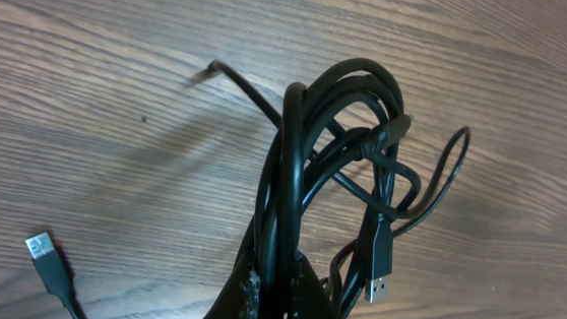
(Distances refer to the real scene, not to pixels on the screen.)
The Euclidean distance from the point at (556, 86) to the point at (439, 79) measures 7.0in.
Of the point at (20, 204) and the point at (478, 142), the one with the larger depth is the point at (478, 142).
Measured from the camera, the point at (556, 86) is 15.0in away.
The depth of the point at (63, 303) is 8.4in.
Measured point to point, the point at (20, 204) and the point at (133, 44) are 5.0in apart.
